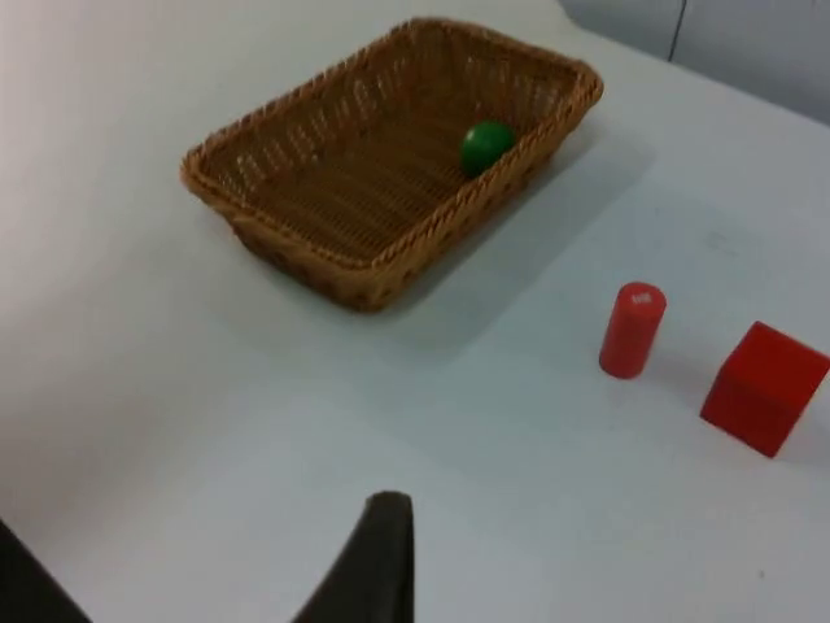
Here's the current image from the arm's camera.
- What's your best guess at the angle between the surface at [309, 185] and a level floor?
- 0°
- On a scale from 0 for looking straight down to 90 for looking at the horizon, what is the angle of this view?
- 43°
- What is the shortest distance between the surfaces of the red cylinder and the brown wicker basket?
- 12 centimeters
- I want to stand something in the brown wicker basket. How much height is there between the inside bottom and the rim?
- 6 centimeters
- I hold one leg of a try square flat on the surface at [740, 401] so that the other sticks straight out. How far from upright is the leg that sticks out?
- 88°
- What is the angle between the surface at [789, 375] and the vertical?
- 89°
